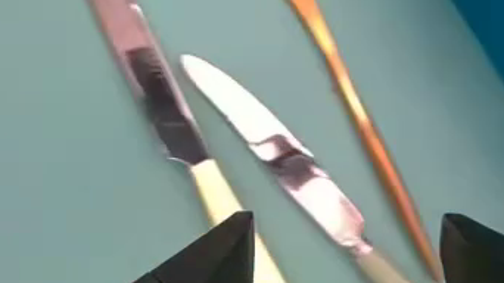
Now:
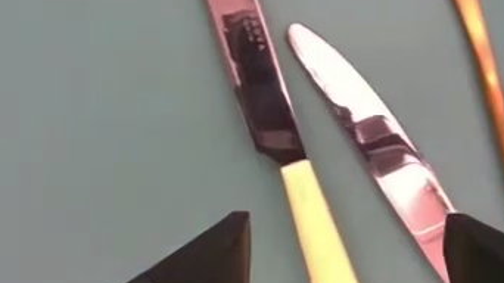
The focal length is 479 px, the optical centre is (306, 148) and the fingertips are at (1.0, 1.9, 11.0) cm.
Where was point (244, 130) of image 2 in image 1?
[154, 140]
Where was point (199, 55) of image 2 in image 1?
[105, 77]
